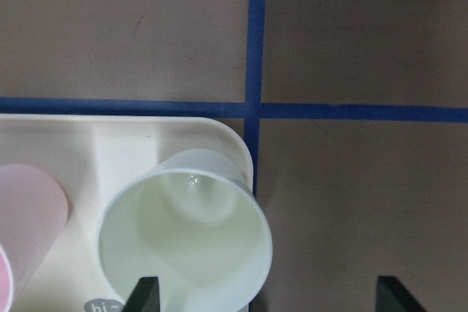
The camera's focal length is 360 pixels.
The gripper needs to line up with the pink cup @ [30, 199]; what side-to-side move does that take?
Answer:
12.8 centimetres to the left
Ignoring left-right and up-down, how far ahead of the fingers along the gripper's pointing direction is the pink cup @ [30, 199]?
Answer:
3.4 centimetres
